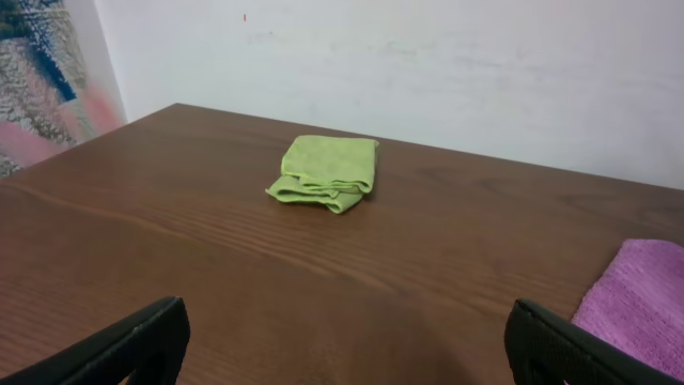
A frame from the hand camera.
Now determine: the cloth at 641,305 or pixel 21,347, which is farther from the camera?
The cloth at 641,305 is the more distant one.
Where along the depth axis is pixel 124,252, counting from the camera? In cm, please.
Approximately 34.6 centimeters.
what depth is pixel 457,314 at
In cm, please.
Depth: 30.7 centimeters.
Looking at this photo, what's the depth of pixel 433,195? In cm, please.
About 47.5 centimeters.
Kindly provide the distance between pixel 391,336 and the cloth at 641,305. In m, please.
They're about 0.248 meters apart.
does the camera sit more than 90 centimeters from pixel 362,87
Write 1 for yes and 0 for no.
0
